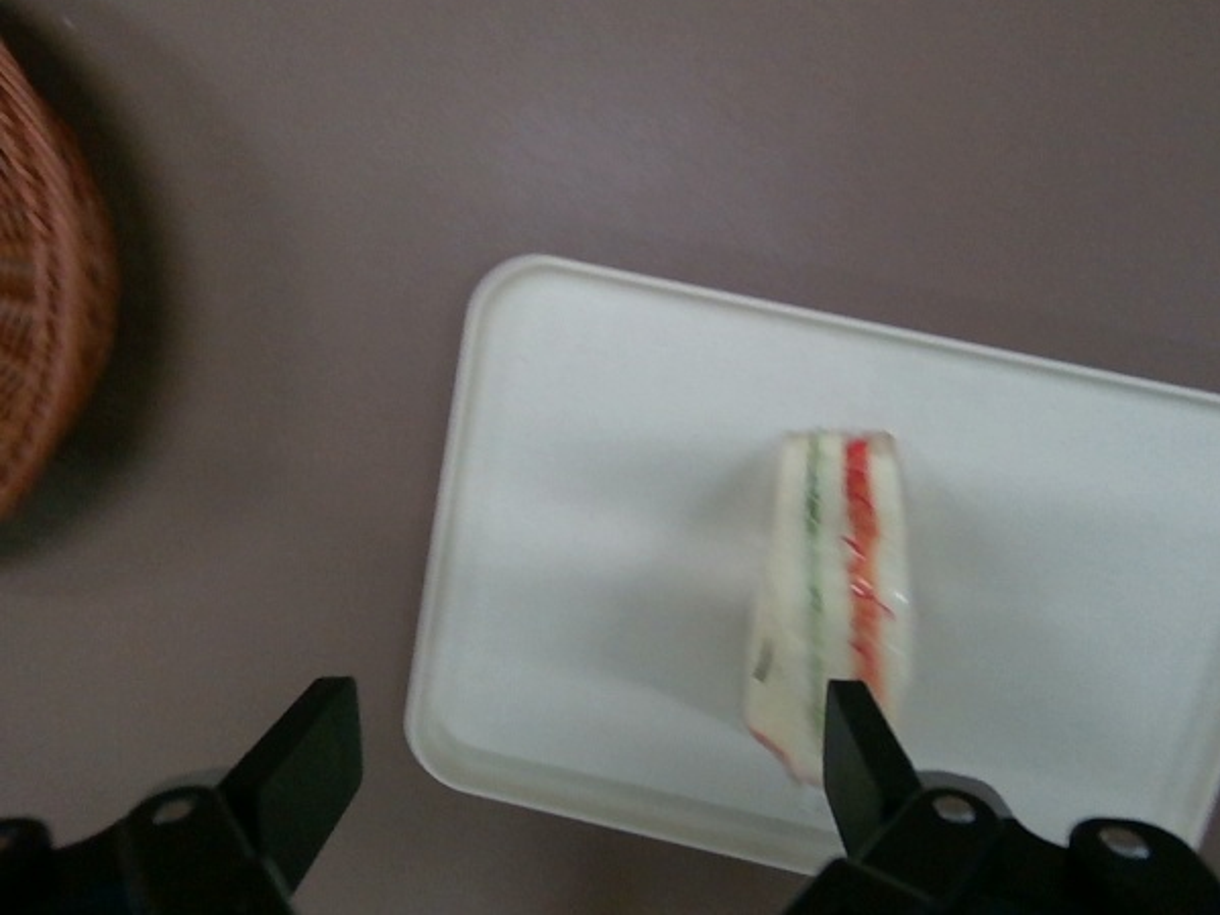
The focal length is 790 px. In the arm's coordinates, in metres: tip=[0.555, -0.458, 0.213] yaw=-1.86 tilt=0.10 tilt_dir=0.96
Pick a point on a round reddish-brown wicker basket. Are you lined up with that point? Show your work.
Round reddish-brown wicker basket: pixel (56, 237)
Where the gripper would land: (671, 489)
Offset right in the picture ≈ -0.242 m
Offset up in the picture ≈ 0.115 m
Picture right, in the arm's axes = (cos(yaw), sin(yaw)) = (cos(-1.86), sin(-1.86)) = (-0.285, -0.958)
Picture up, in the arm's axes = (-sin(yaw), cos(yaw)) = (0.958, -0.285)
Move = offset right · picture right + offset up · picture up = -0.242 · (-0.285, -0.958) + 0.115 · (0.958, -0.285) = (0.179, 0.199) m
Target = tip + move = (0.555, -0.458) + (0.179, 0.199) = (0.734, -0.259) m
Length of the move = √(0.179² + 0.199²) = 0.268 m
Lined up (within 0.02 m)? 0.268 ≥ 0.02, so no
